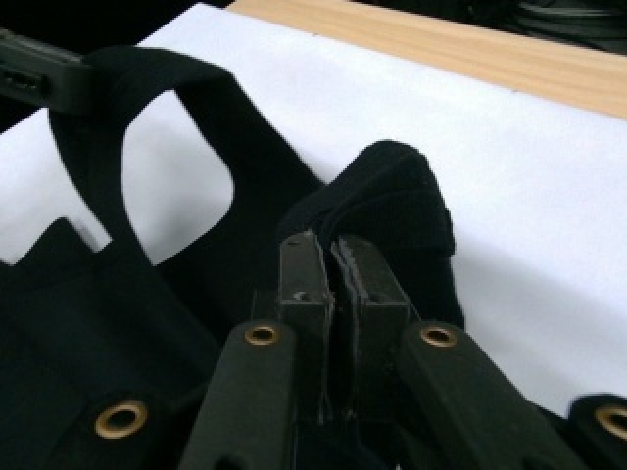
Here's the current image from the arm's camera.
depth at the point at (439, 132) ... 0.301 m
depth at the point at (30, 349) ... 0.253 m
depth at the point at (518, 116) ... 0.296 m
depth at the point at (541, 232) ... 0.240 m
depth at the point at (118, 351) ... 0.239 m
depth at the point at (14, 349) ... 0.256 m
